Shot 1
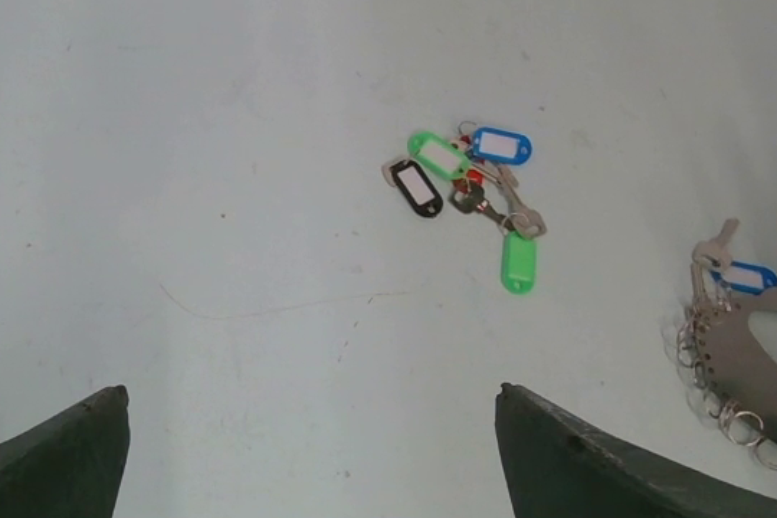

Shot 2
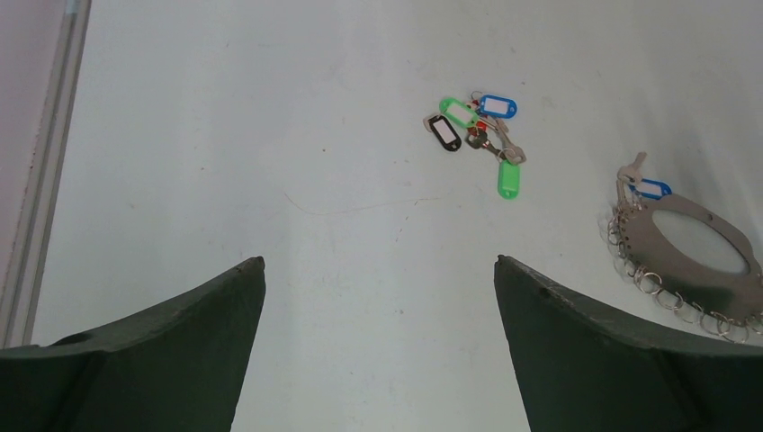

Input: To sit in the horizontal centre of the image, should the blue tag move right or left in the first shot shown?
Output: left
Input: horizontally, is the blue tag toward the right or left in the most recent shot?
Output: right
